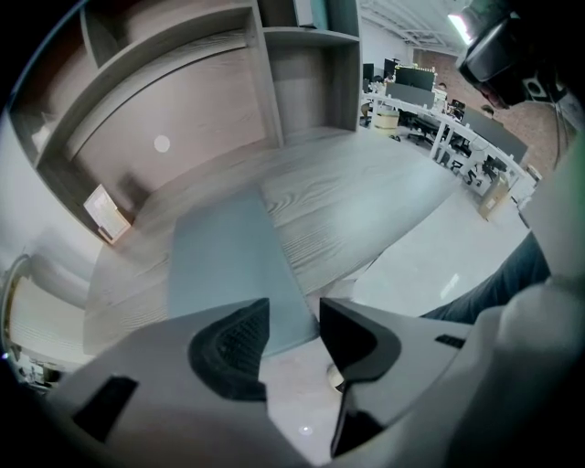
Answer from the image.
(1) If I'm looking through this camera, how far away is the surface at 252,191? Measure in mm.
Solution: 223 mm
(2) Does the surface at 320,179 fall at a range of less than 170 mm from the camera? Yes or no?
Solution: No
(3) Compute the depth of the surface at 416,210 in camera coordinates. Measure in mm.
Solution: 166 mm
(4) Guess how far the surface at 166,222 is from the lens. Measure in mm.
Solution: 218 mm
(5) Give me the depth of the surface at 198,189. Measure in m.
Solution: 0.263 m
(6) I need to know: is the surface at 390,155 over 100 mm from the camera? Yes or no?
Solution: Yes
